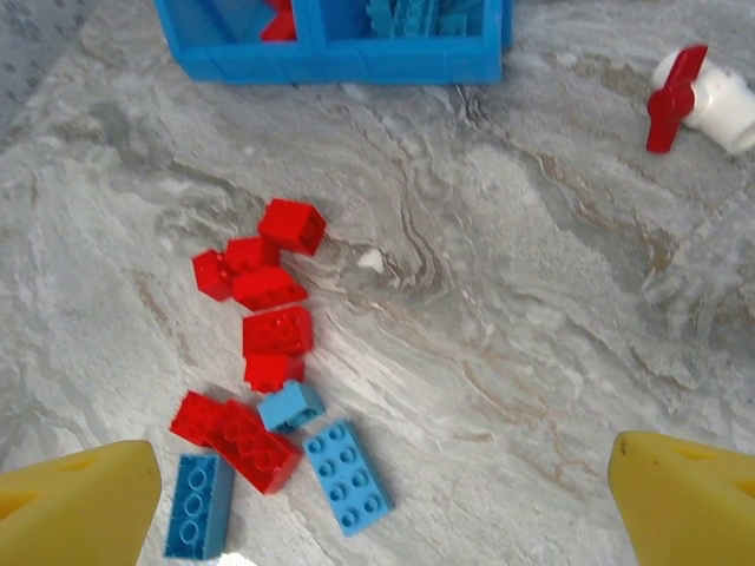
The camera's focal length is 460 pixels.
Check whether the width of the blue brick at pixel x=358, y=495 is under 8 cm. Yes.
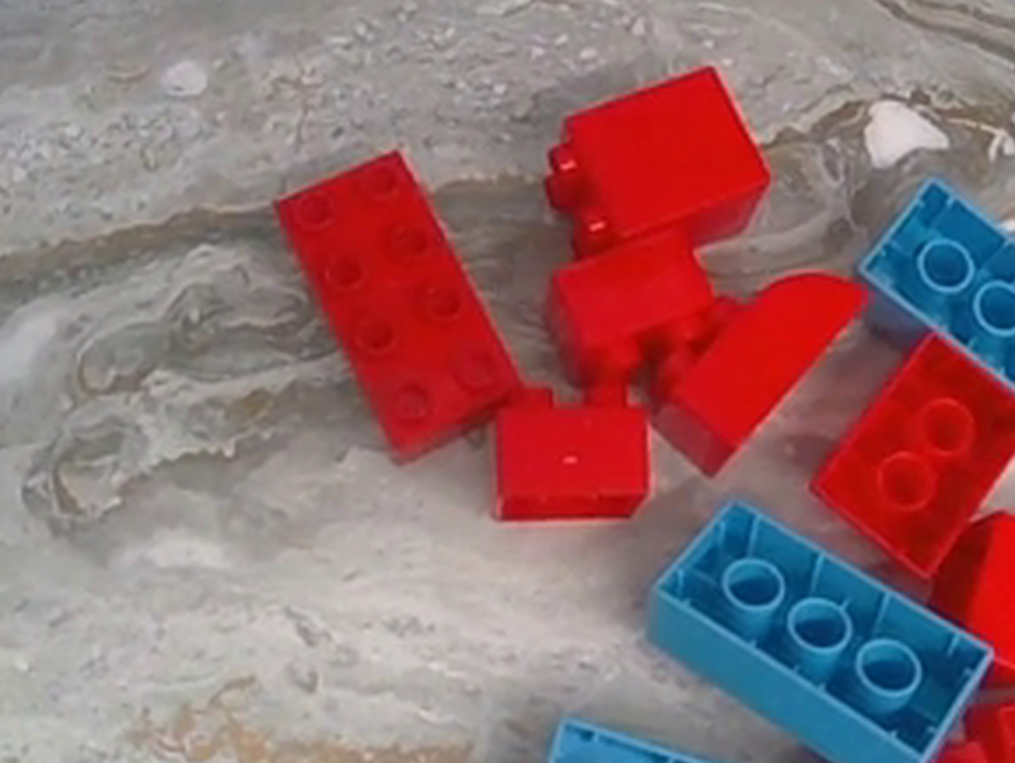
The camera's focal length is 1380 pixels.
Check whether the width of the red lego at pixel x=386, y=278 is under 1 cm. No.
